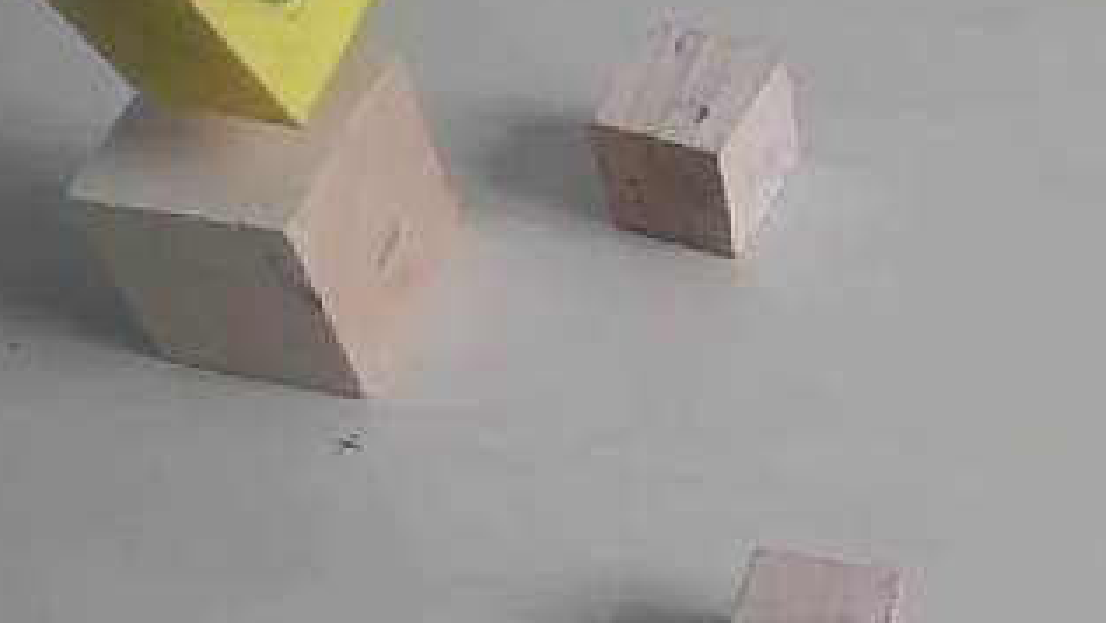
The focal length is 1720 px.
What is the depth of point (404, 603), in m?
0.507
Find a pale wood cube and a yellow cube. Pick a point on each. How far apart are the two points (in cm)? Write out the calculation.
Pale wood cube: pixel (274, 253), depth ≈ 50.9 cm
Yellow cube: pixel (197, 36), depth ≈ 45.6 cm
Offset in the image plane ≈ 5.4 cm
Depth offset = 50.9 − 45.6 = 5.3 cm
Straight-line distance = √(offset in the image plane² + depth offset²) = √(5.4² + 5.3²) = 7.6 cm
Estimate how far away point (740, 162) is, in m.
0.549
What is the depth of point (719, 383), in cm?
54.0
